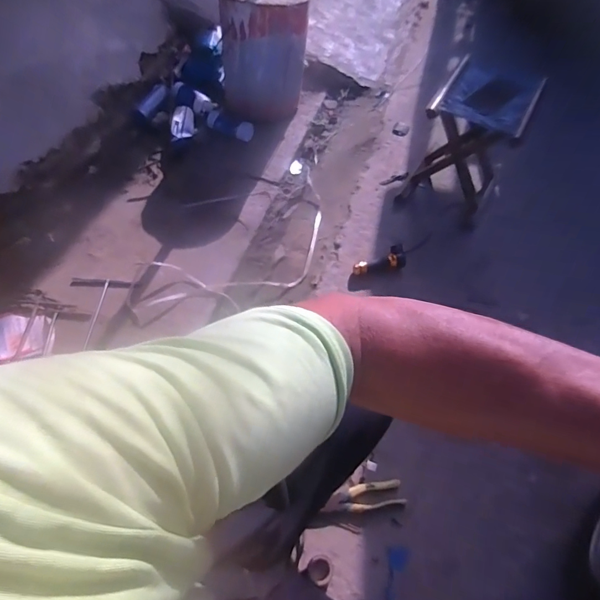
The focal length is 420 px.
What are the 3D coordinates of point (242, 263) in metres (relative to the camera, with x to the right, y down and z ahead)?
(-0.170, -0.102, 1.204)

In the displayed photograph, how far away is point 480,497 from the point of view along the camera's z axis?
798 mm

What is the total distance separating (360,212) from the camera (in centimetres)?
128.5

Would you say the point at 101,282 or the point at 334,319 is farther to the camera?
the point at 101,282

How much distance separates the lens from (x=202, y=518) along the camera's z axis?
0.174m

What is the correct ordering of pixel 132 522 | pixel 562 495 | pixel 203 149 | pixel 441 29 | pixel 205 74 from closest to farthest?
pixel 132 522 → pixel 562 495 → pixel 203 149 → pixel 205 74 → pixel 441 29

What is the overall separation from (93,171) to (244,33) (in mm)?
623

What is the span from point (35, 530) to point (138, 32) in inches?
70.75

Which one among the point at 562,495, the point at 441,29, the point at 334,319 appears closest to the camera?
the point at 334,319

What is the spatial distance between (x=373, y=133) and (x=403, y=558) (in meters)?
1.328

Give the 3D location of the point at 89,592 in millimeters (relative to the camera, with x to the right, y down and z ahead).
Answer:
(-65, 91, 121)

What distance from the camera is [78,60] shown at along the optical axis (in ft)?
4.403

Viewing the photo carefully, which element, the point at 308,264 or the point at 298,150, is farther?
the point at 298,150

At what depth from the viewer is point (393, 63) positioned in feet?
5.886

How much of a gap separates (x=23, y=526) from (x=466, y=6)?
106.63 inches

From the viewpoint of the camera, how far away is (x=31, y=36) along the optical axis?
1.285 metres

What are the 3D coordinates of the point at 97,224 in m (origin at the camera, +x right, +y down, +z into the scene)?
(-0.563, -0.207, 1.135)

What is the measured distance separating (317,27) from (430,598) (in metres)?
1.878

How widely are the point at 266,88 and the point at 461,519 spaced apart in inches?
51.77

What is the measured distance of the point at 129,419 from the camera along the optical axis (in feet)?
0.506

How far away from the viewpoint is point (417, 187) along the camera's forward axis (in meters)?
1.317

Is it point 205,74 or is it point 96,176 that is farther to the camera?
point 205,74

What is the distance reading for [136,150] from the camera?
133.4 centimetres
